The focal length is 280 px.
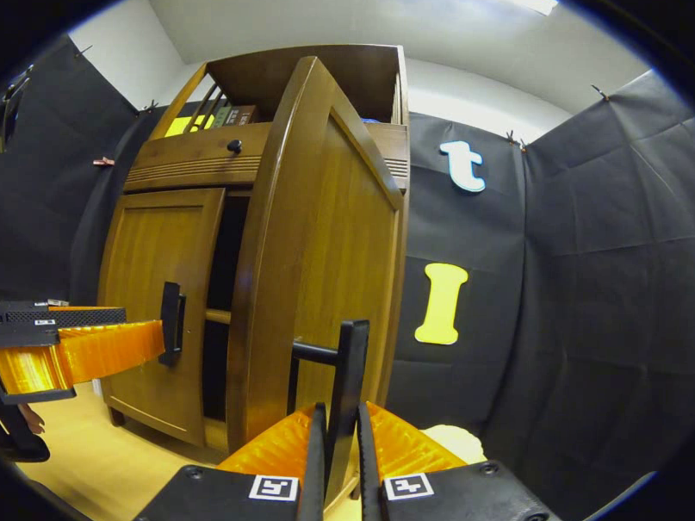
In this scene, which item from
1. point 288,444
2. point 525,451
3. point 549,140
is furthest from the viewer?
point 549,140

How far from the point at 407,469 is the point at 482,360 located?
3.445 ft

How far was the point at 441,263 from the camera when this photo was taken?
0.953 metres

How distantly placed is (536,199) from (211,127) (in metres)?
1.232

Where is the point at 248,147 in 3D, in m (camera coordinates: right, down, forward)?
(-0.169, -0.226, 0.423)

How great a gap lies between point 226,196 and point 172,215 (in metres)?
0.108

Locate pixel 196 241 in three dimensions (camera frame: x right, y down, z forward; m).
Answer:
(-0.242, -0.038, 0.398)

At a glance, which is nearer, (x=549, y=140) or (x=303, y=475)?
(x=303, y=475)

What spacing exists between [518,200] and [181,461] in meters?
1.461

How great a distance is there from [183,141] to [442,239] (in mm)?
870

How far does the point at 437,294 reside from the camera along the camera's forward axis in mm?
946

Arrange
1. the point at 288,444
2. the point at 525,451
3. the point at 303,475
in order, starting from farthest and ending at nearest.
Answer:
the point at 525,451
the point at 288,444
the point at 303,475

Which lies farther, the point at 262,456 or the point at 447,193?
the point at 447,193

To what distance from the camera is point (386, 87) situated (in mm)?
687

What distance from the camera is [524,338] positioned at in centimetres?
86.1

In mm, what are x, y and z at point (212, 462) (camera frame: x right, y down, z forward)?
(-272, 461, 363)

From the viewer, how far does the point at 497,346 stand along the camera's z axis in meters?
0.916

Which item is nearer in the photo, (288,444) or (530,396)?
(288,444)

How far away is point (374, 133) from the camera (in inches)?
16.31

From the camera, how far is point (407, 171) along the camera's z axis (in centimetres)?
39.4

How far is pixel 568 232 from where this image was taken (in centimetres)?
74.0

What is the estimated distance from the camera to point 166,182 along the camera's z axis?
1.371ft

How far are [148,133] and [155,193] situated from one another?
0.893m
